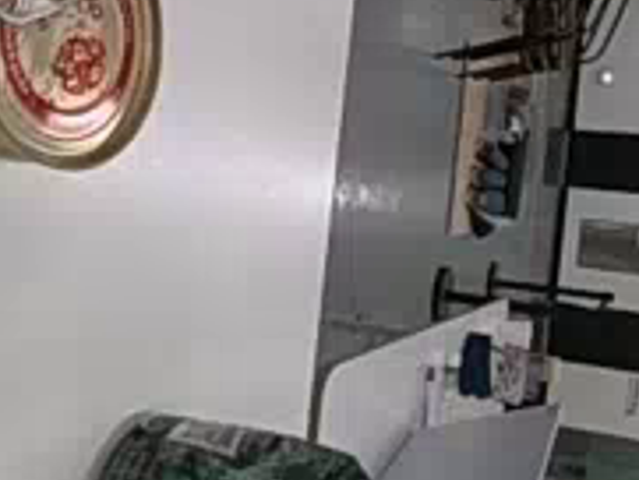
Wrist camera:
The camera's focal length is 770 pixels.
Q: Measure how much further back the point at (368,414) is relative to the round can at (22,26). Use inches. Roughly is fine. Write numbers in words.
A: Thirty-one inches
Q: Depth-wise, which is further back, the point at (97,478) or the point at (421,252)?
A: The point at (421,252)
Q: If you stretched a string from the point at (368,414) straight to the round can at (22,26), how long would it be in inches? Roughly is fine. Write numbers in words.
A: Thirty-four inches
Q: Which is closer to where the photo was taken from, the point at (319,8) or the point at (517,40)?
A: The point at (319,8)
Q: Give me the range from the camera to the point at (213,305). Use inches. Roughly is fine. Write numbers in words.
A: Fourteen inches
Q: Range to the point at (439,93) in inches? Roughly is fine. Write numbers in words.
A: One hundred sixty-one inches
